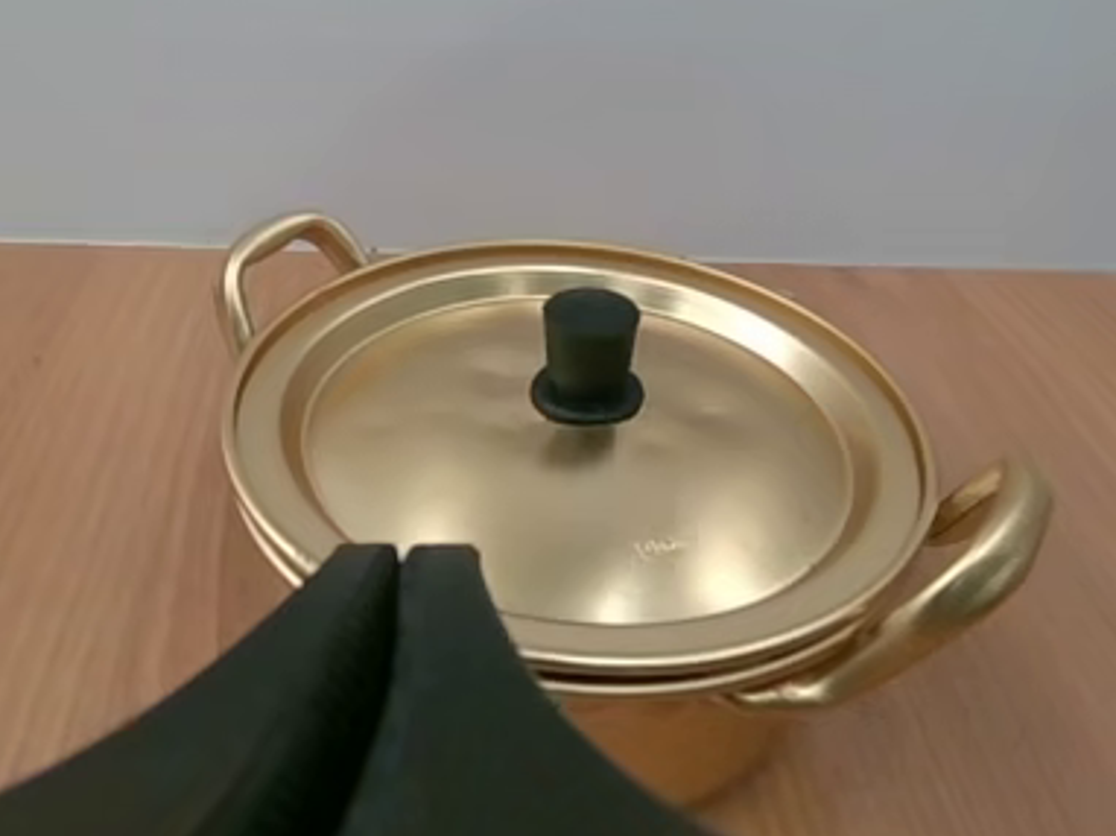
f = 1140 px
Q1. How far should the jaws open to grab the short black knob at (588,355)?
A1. 2 centimeters.

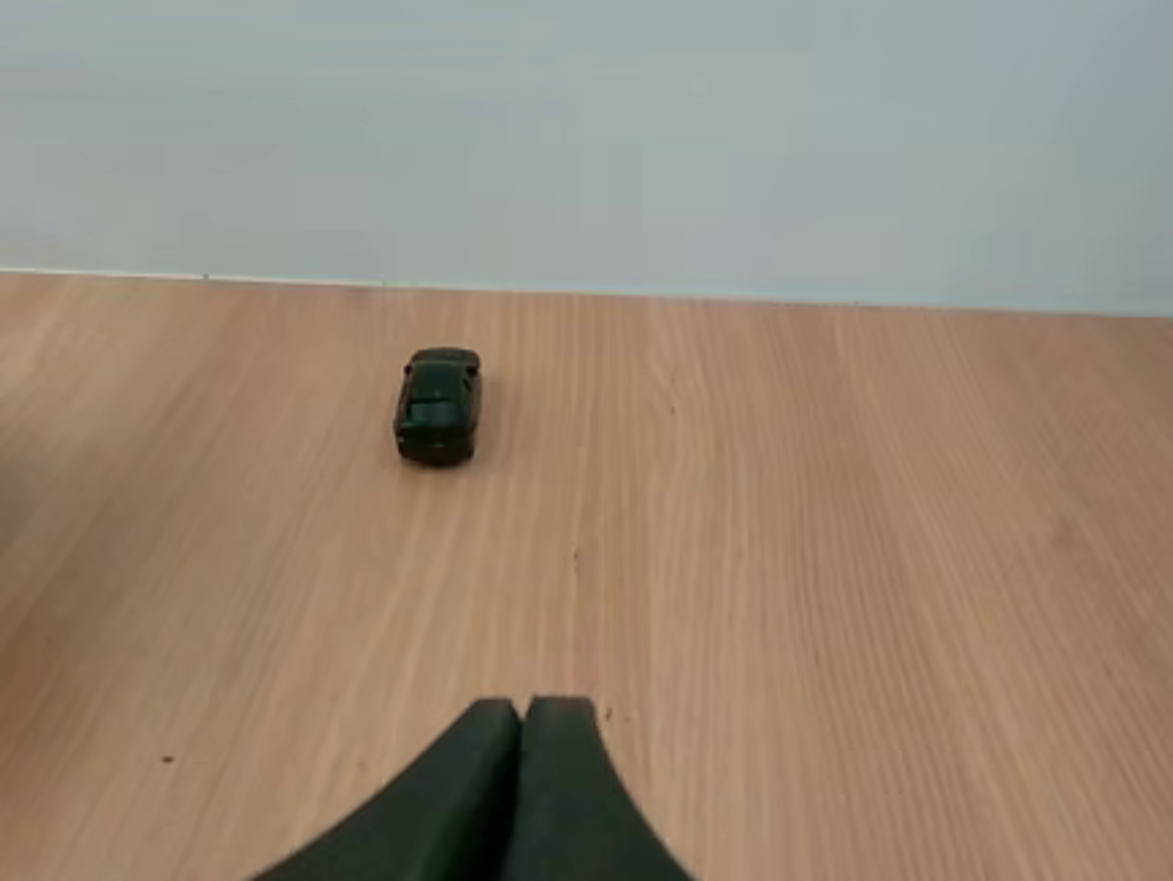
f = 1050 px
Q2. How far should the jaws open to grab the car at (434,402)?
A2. 3 centimeters.

